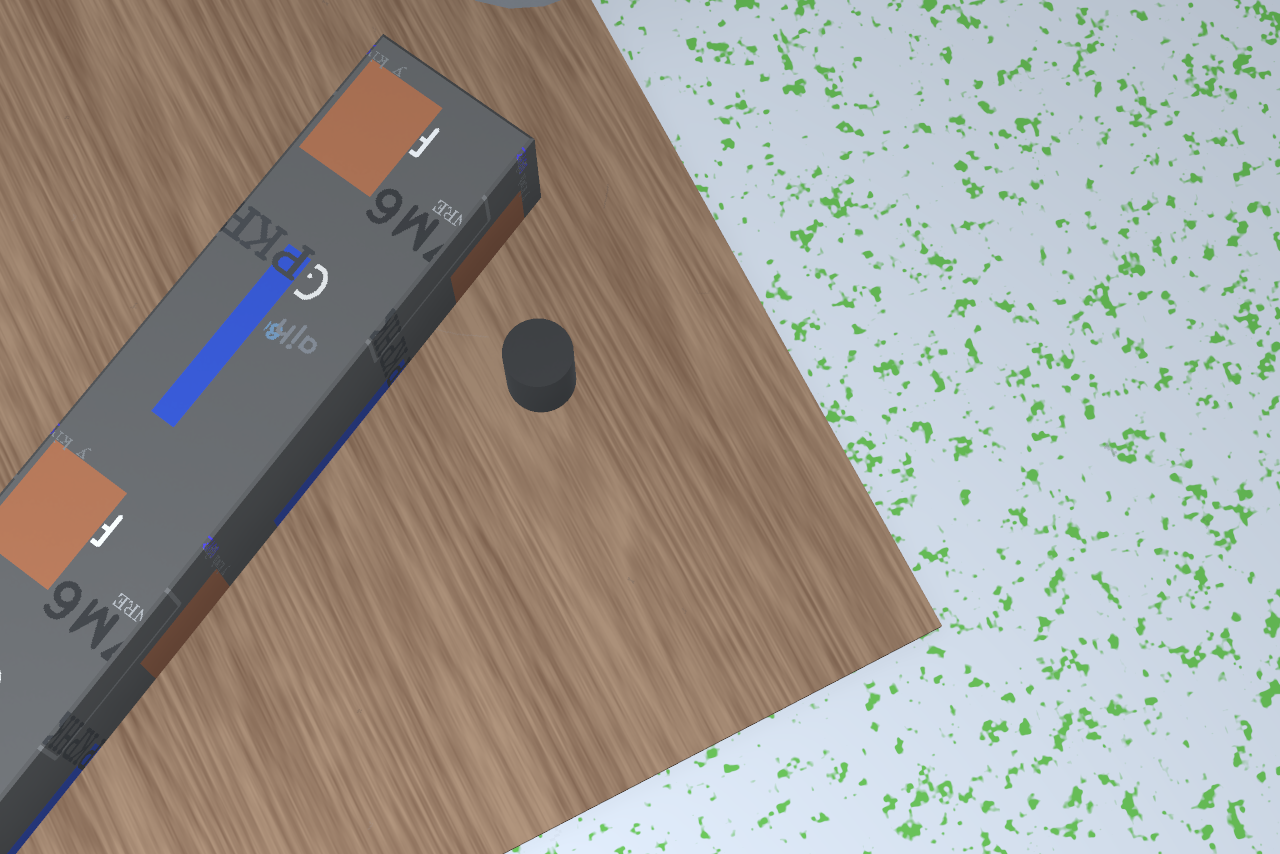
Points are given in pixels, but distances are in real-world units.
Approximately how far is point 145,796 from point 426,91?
17.4cm

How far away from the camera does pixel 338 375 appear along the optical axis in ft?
1.881

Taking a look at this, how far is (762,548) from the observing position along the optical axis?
0.602 meters

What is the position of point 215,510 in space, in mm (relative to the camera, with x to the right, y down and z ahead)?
(-94, 18, 565)

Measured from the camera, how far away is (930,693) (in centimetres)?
59.4

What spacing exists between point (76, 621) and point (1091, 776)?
232 mm

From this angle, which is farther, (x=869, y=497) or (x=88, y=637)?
(x=869, y=497)

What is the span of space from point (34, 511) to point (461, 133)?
0.129m

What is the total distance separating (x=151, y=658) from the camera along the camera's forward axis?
58.0 centimetres

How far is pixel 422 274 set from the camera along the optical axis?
58.0 centimetres

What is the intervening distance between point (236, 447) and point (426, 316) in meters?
0.060

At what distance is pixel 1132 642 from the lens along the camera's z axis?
1.960ft

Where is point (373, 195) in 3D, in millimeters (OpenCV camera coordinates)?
(-61, -53, 585)

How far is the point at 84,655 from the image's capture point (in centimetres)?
55.6

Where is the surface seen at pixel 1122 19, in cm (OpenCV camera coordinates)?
(12.1, -10.2, 64.1)

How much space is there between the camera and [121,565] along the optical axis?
1.843ft

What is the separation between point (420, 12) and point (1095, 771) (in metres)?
0.248

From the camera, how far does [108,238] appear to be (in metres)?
0.624

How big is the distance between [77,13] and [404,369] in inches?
4.94

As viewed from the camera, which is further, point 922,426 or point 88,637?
point 922,426
